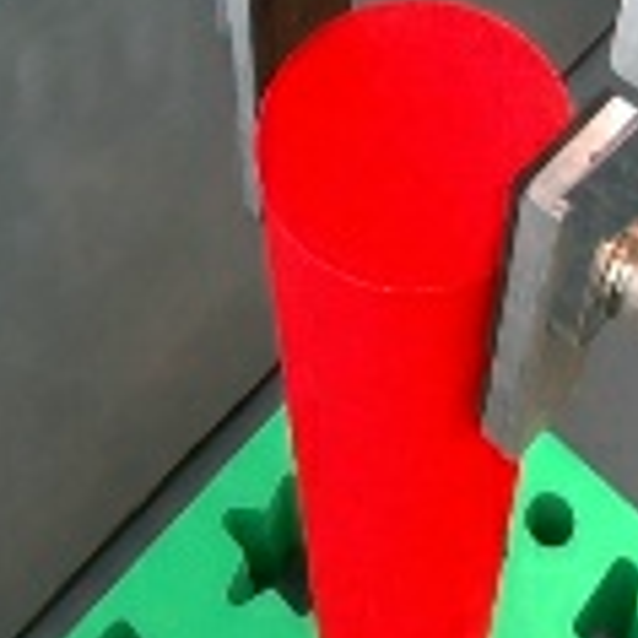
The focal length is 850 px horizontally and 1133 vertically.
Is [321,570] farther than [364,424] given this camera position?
Yes

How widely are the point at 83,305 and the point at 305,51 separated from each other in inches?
11.79

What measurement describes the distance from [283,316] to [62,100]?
31.2 centimetres

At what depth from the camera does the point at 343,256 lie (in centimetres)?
12.8

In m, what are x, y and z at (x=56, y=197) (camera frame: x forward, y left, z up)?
(0.422, 0.127, 0.043)

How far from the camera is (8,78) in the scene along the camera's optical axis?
16.34 inches

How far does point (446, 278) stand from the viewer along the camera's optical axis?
0.125 metres

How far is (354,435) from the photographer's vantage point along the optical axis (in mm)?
149

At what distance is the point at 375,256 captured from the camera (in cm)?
12.7

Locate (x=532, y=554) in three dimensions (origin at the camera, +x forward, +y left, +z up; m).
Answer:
(0.357, -0.092, -0.076)

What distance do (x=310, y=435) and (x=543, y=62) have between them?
64 millimetres

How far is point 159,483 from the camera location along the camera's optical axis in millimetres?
442

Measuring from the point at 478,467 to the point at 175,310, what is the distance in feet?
1.016

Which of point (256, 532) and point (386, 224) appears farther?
point (256, 532)

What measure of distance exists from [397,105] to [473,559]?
8.0 centimetres

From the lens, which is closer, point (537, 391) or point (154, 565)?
point (537, 391)

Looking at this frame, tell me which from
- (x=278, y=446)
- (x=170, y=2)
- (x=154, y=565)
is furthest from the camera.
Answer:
(x=170, y=2)

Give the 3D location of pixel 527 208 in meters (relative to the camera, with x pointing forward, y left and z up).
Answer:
(0.116, -0.028, 0.011)

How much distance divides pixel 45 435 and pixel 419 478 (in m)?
0.301

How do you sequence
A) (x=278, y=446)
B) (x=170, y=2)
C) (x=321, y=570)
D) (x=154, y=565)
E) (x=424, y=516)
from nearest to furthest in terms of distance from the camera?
(x=424, y=516), (x=321, y=570), (x=154, y=565), (x=278, y=446), (x=170, y=2)

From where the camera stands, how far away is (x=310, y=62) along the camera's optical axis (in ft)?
0.488

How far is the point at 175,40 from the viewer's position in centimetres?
45.4

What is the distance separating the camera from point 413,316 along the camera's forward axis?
0.416 feet
